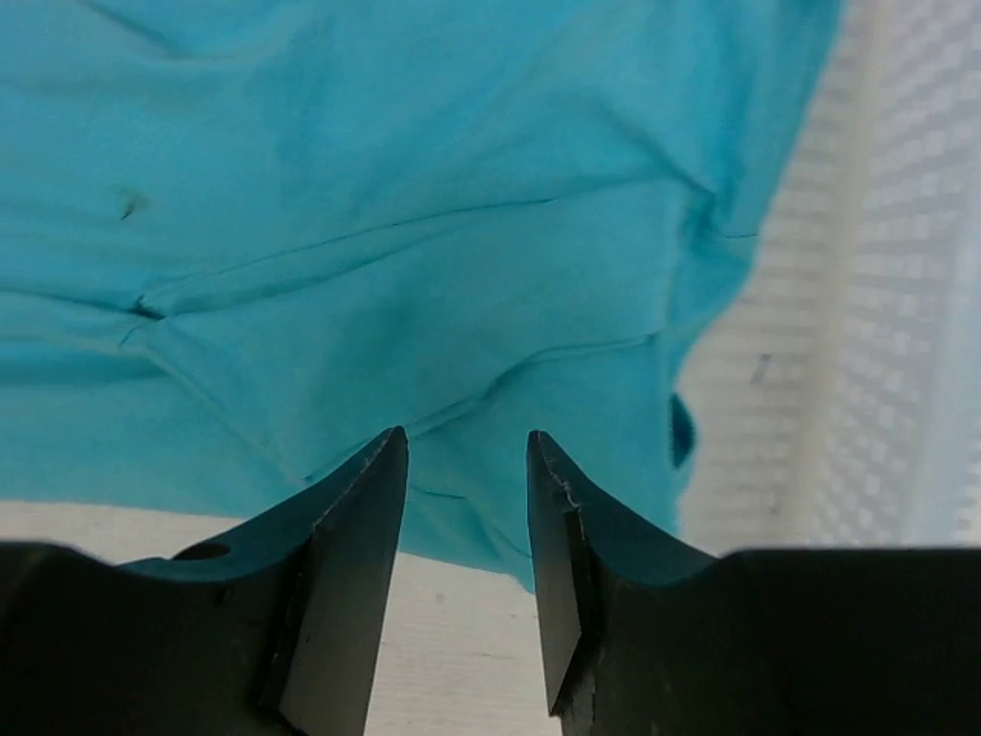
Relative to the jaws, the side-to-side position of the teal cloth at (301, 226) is 6 cm left.
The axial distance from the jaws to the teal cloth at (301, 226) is 9 cm.
